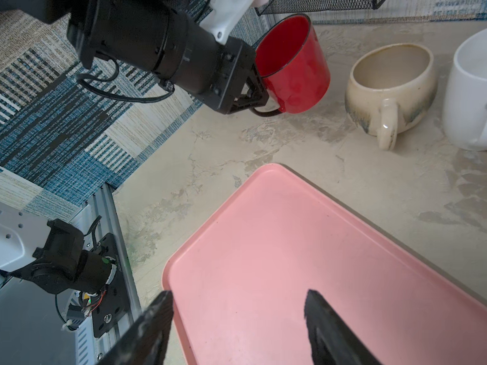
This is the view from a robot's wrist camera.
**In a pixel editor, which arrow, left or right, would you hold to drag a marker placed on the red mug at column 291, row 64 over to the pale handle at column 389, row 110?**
Right

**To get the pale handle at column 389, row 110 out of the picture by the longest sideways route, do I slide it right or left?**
Left

